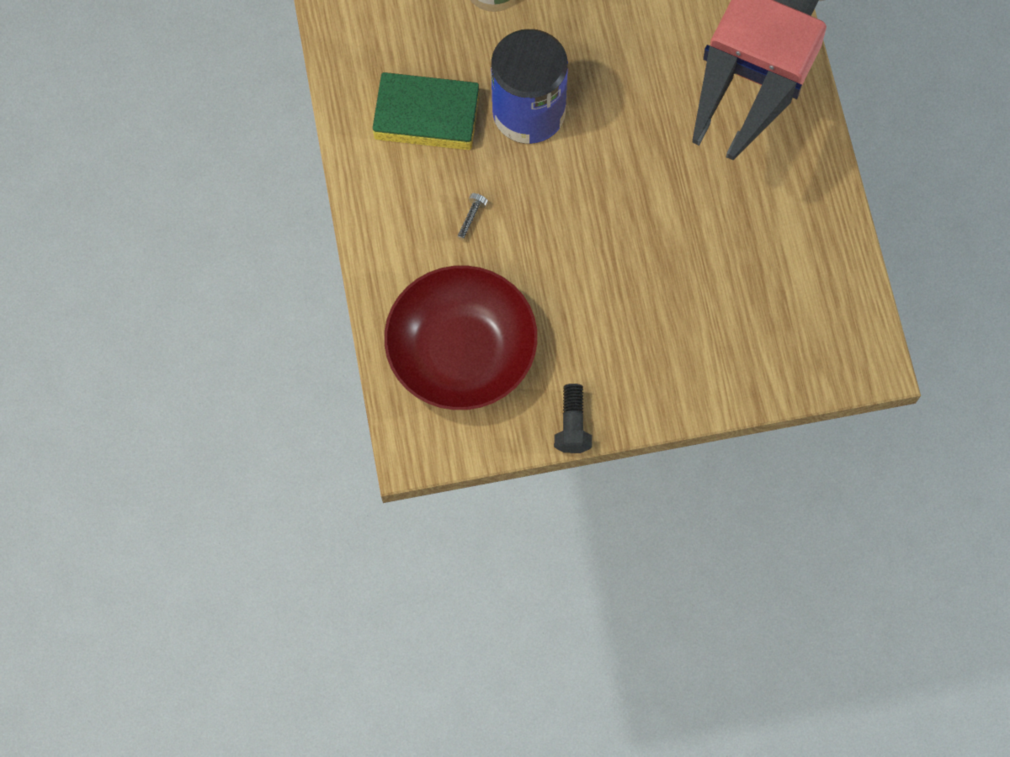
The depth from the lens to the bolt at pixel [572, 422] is 1.73 meters.
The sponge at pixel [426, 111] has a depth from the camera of 1.83 meters.
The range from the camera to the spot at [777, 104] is 1.70 meters.
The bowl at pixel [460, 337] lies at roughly 1.78 meters from the camera.
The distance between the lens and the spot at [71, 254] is 2.67 meters.
